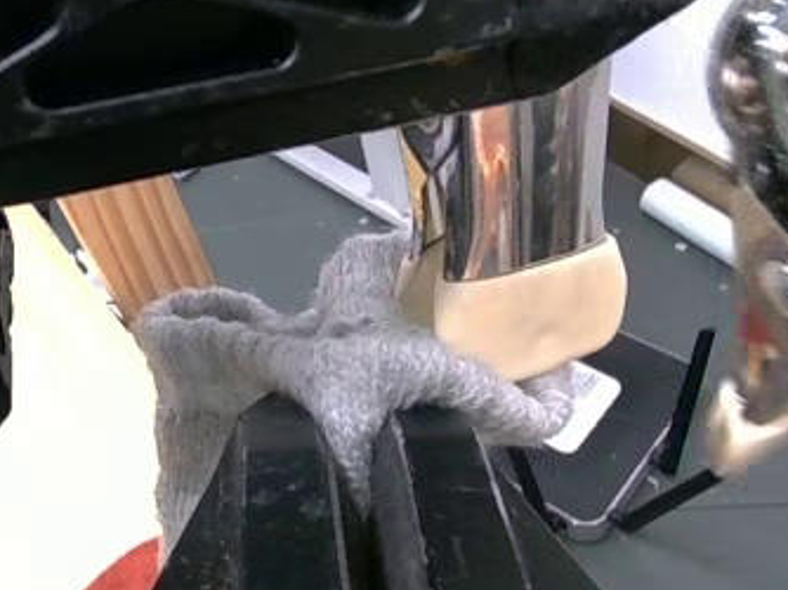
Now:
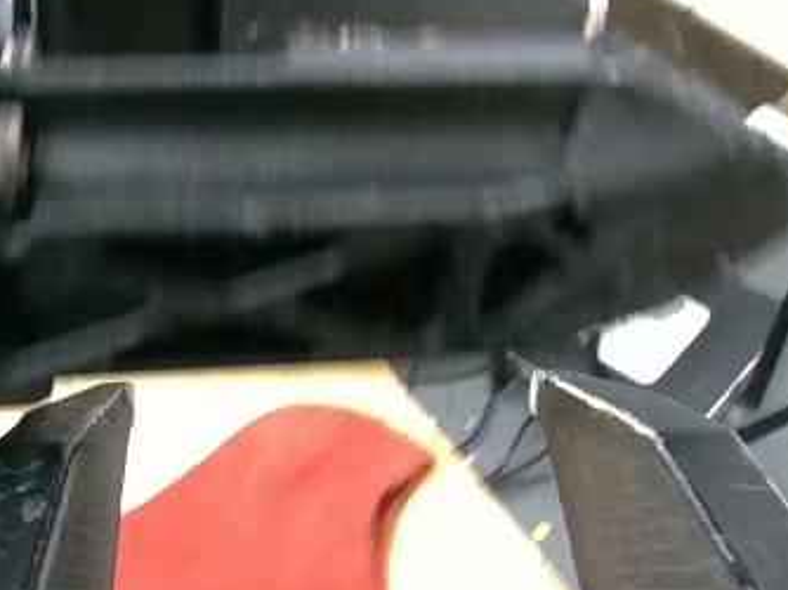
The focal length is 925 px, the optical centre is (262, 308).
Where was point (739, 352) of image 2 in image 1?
[654, 414]
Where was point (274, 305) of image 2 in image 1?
moved
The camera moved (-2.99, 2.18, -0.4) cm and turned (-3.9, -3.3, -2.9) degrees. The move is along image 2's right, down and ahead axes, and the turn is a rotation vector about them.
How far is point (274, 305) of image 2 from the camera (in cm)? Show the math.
In image 1: it moved, so can't triangulate
Estimated depth: about 8.8 cm
